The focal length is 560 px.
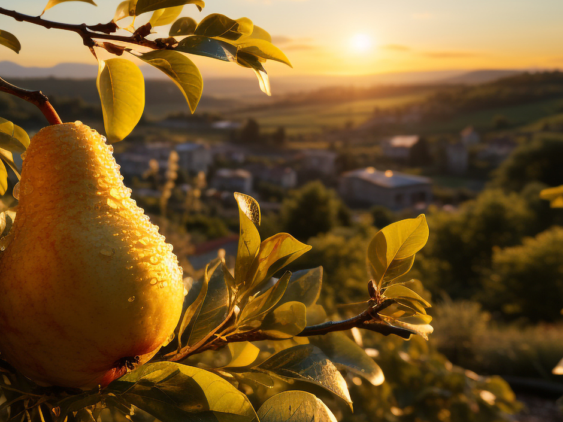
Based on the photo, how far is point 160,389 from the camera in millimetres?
423

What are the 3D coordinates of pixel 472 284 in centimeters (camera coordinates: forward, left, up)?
(1039, -317, -124)

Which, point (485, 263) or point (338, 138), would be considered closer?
point (485, 263)

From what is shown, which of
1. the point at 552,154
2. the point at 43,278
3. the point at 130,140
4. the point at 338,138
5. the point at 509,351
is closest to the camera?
the point at 43,278

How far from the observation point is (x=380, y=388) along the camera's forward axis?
243 cm

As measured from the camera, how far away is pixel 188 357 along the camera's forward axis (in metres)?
0.56

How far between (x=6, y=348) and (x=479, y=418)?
2.34 m

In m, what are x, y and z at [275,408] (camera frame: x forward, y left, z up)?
(0.49, 0.01, -0.17)

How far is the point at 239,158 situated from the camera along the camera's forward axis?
20.1 m

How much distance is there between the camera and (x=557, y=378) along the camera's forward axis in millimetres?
4872

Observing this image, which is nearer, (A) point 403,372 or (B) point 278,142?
(A) point 403,372

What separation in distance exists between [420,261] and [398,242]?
8.71 m

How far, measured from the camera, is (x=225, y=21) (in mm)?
572

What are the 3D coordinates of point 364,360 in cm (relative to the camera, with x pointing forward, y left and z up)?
(64, -8, -16)

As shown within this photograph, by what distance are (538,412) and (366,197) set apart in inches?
645

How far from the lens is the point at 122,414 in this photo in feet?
1.45

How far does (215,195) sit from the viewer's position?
12375mm

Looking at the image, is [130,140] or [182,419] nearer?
[182,419]

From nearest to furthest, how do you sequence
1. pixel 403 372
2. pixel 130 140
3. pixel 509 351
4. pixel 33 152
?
pixel 33 152 → pixel 403 372 → pixel 509 351 → pixel 130 140

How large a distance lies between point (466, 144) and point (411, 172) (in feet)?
12.1

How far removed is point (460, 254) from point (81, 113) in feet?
26.8

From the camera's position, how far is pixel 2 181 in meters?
0.69

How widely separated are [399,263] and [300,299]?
126 millimetres
